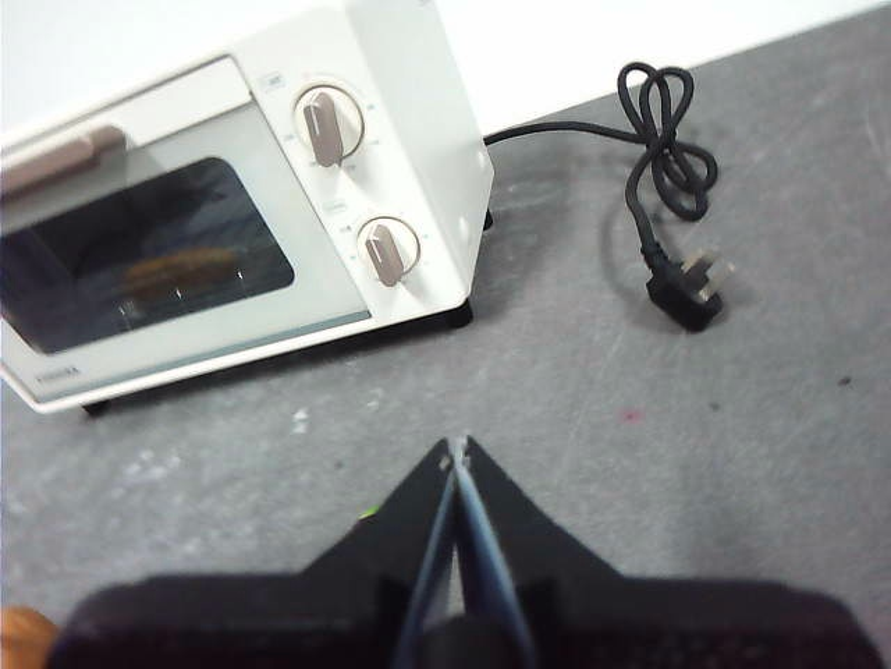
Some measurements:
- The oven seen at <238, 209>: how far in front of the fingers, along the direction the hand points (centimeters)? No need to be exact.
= 25
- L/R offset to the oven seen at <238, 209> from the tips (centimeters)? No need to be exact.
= left: 12
